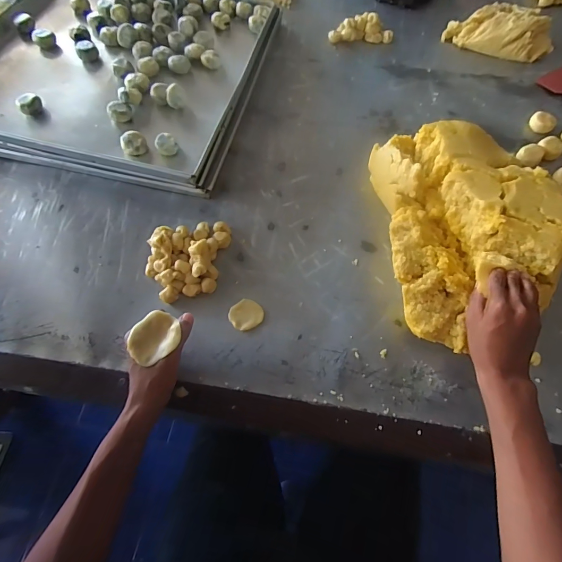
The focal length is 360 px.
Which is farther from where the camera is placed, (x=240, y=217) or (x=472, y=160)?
(x=240, y=217)

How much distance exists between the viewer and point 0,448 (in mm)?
1059

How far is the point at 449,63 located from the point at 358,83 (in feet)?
0.646

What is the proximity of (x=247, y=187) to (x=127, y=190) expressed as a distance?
0.660 ft

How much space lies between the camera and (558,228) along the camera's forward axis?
42.9 cm

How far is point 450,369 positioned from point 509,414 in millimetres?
111

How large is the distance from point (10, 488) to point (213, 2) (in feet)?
4.794

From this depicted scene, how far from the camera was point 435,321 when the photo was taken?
1.521ft

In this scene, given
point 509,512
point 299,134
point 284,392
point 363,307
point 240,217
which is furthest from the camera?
point 299,134

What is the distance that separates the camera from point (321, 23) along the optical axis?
2.593 ft

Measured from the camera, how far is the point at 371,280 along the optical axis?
0.535 m

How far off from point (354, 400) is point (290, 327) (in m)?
0.128

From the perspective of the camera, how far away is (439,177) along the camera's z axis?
0.517 m

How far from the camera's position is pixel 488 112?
0.672 m

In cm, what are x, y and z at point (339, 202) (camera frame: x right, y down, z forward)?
(9.7, -13.2, 60.0)

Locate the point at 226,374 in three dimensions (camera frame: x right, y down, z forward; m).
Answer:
(-0.073, 0.125, 0.479)

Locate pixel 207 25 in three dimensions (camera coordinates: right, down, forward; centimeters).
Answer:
(-15.6, -54.4, 76.4)

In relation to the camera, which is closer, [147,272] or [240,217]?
[147,272]

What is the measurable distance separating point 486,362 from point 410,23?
0.754m

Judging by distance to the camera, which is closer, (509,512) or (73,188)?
(509,512)

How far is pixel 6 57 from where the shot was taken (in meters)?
0.692

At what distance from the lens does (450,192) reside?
1.605 ft

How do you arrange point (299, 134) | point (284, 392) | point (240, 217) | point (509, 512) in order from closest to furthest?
point (509, 512) < point (284, 392) < point (240, 217) < point (299, 134)
